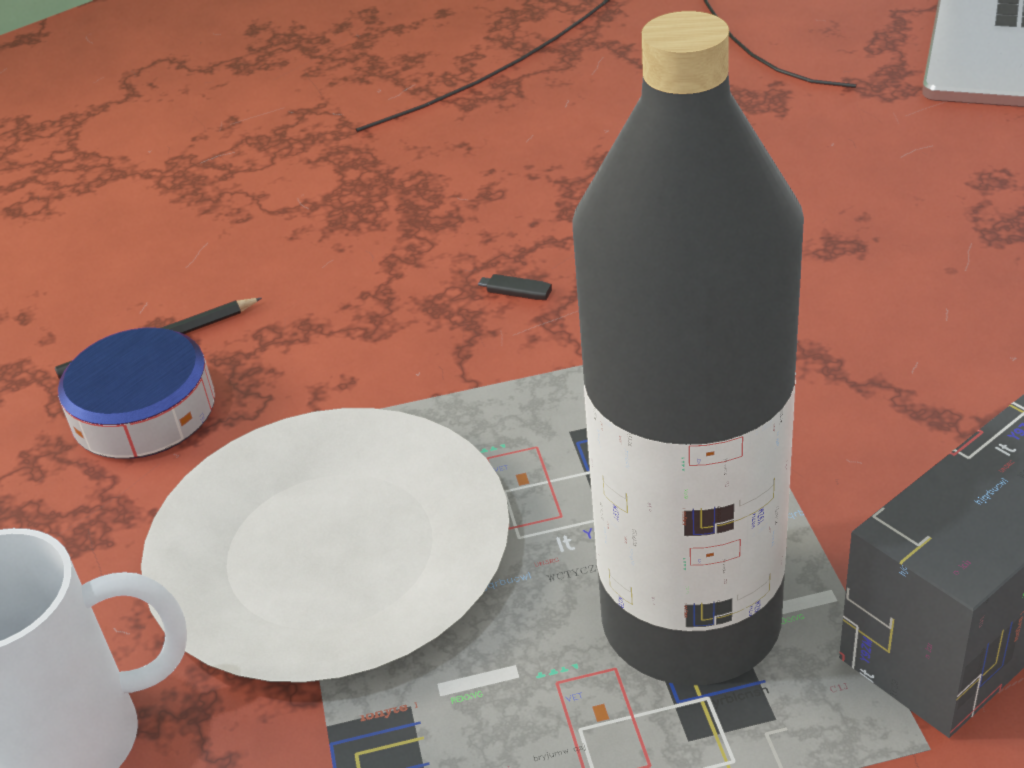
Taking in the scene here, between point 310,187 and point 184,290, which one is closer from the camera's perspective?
point 184,290

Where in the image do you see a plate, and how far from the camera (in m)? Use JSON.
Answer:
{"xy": [328, 543], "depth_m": 0.747}

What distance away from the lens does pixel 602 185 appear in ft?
1.731

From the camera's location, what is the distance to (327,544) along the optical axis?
74.7 centimetres

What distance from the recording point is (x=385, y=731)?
0.659 metres

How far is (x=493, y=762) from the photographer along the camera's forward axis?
641 millimetres

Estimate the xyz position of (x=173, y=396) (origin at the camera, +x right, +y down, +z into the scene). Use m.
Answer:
(-0.191, 0.007, 0.804)

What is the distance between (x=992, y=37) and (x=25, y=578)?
80.2 centimetres

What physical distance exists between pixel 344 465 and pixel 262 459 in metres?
0.046

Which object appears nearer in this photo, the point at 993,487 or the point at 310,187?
the point at 993,487

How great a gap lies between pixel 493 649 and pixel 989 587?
0.774 ft

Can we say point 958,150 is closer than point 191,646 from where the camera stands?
No

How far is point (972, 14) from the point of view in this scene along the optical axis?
1101 millimetres

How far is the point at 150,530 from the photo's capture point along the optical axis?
749 mm

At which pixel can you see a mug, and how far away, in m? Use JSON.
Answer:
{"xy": [69, 658], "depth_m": 0.606}

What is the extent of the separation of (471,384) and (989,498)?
0.326 m

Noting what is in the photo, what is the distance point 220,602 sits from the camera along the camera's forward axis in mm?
718

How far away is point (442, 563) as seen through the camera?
72.4cm

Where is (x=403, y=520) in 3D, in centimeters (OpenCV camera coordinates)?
(-5.8, 7.2, 75.5)
